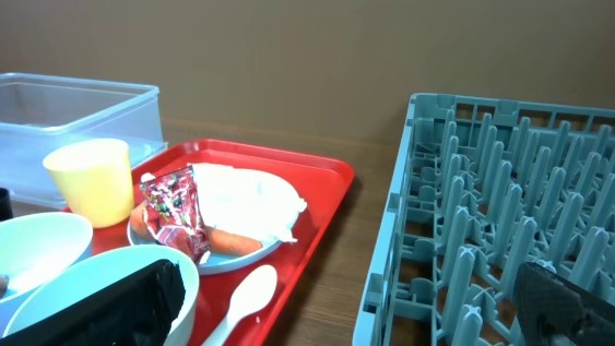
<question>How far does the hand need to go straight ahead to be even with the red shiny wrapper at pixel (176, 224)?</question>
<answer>Approximately 215 mm.</answer>
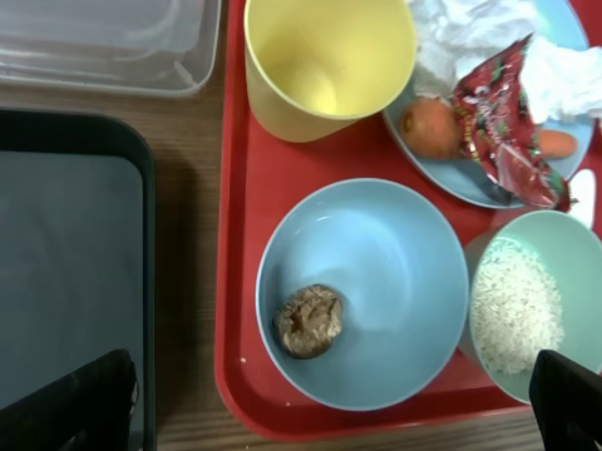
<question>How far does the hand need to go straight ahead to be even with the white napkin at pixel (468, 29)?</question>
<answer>Approximately 199 mm.</answer>
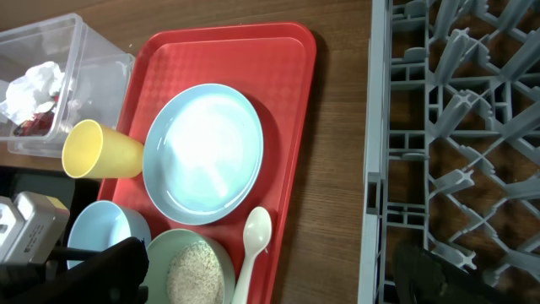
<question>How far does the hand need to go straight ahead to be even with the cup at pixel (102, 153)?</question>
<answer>Approximately 229 mm.</answer>
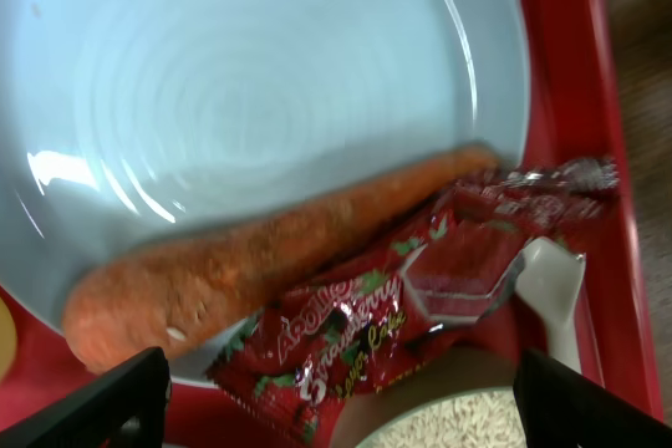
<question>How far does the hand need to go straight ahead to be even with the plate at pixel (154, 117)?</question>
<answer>Approximately 69 mm.</answer>
